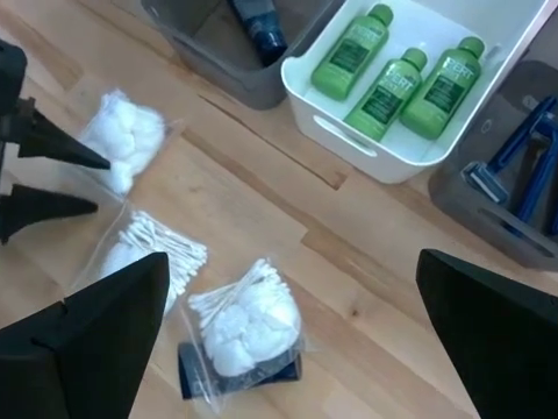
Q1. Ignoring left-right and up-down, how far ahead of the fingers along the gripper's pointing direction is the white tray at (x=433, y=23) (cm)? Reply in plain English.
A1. In the pointing direction, the distance still to close between the jaws and the white tray at (x=433, y=23) is 31.6cm.

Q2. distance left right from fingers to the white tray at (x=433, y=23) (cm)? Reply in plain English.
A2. The side-to-side move that centers the gripper on the white tray at (x=433, y=23) is 15.2cm to the right.

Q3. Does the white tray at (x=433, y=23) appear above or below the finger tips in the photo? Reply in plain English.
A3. In the photo, the white tray at (x=433, y=23) is above the finger tips.

